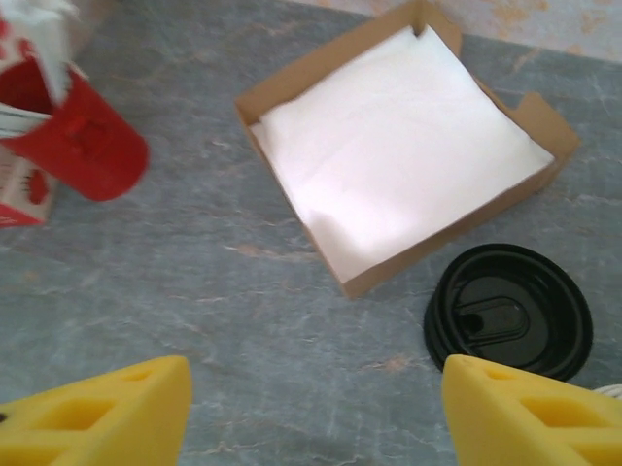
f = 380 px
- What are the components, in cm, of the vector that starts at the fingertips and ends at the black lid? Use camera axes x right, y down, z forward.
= [12.2, 1.4, 15.1]
